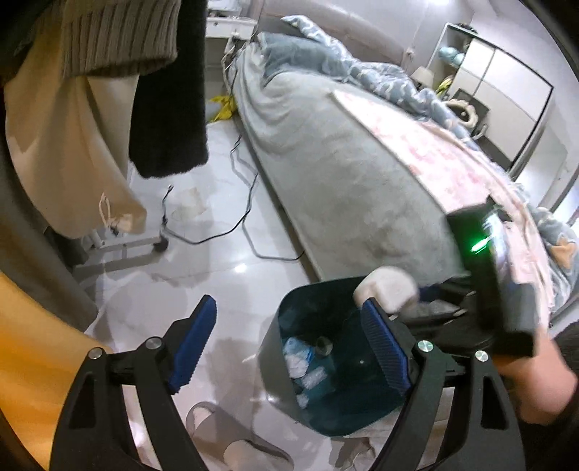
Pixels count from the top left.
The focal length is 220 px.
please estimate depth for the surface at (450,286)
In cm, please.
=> About 17.8 cm.
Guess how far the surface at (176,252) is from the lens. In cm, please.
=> I'd say 59.0 cm.
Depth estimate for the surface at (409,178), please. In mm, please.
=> Estimated at 333 mm.
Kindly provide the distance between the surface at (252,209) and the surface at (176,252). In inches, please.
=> It comes to 11.9 in.
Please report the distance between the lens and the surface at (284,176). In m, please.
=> Close to 0.661 m.
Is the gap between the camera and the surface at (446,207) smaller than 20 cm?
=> no
